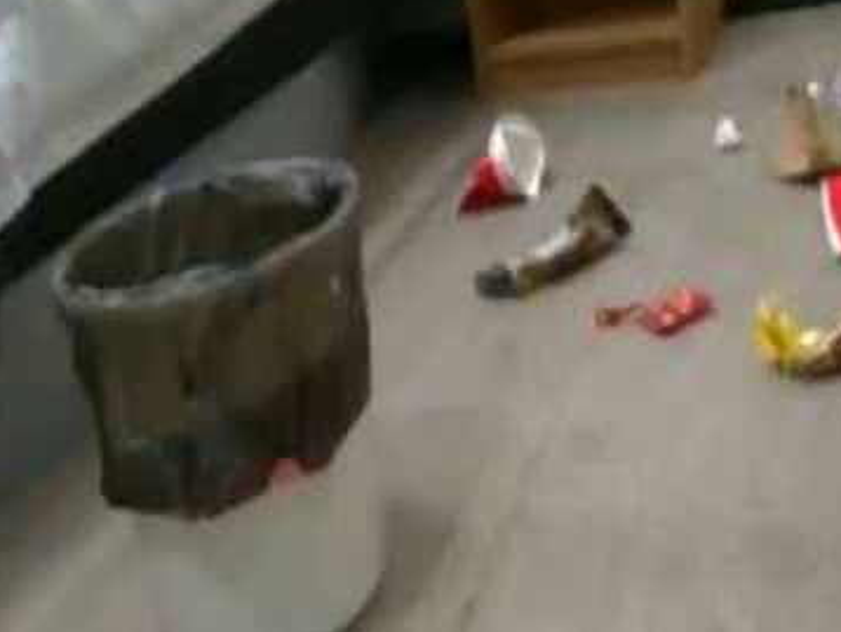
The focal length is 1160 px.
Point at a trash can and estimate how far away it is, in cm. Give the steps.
Location: (212, 299)
Edges: (96, 429), (363, 409)
Size in pixels = √((363 - 96)² + (429 - 409)²) = 268 px
Actual size ≈ 20.3 cm
Depth = focal length · actual size / size in pixels = 1160 · 20.3 / 268 = 87.9 cm
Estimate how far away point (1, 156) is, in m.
1.121
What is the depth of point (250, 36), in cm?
159.9
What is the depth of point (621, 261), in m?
1.407
